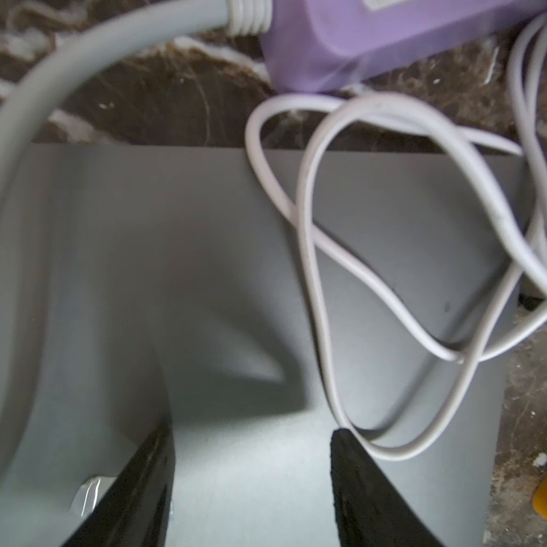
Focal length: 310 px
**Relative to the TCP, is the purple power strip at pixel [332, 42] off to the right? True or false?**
True.

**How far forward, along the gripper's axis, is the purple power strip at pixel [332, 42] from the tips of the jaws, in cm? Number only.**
2.4

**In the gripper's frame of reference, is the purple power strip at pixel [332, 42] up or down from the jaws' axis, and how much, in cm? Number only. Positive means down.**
-10.1

